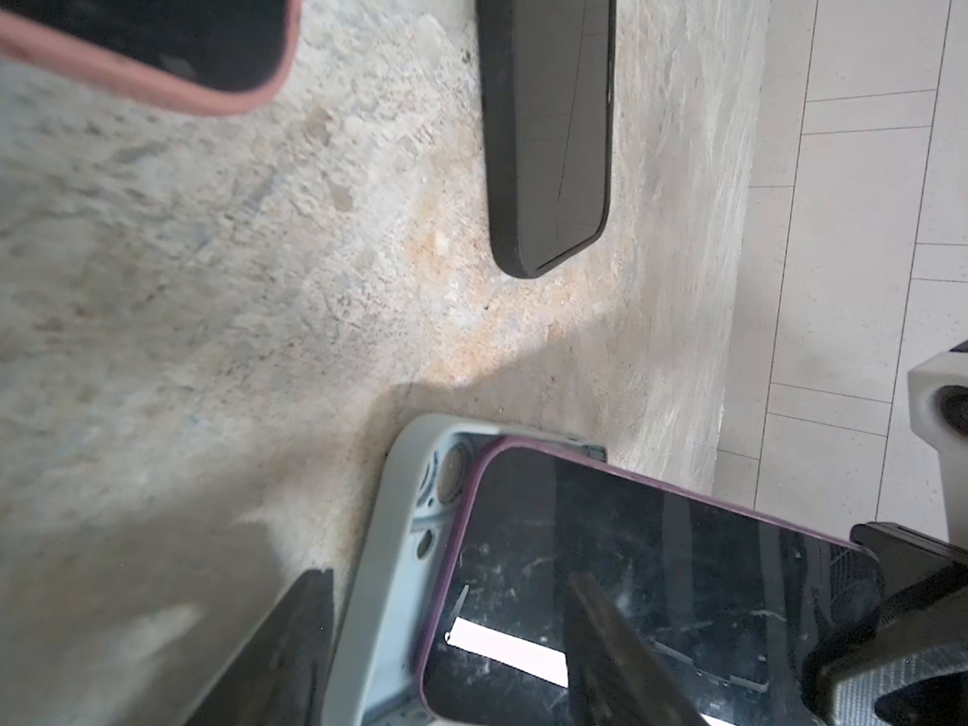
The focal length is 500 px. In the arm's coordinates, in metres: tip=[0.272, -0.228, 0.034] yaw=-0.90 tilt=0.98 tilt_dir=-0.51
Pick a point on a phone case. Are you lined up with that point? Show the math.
Phone case: at (394, 529)
Going straight down, the gripper lands at: (340, 544)
Gap right in the picture ≈ 0.010 m
Gap up in the picture ≈ 0.001 m
Picture right, in the arm's axes = (cos(yaw), sin(yaw)) = (cos(-0.90), sin(-0.90)) = (0.622, -0.783)
Picture up, in the arm's axes = (-sin(yaw), cos(yaw)) = (0.783, 0.622)
Move = gap right × picture right + gap up × picture up = 0.010 × (0.622, -0.783) + 0.001 × (0.783, 0.622) = (0.007, -0.007) m
New position = tip + move = (0.272, -0.228) + (0.007, -0.007) = (0.279, -0.235) m
Length of the move = √(0.007² + (-0.007)²) = 0.010 m
Lined up (within 0.02 m)? 0.010 < 0.02, so yes
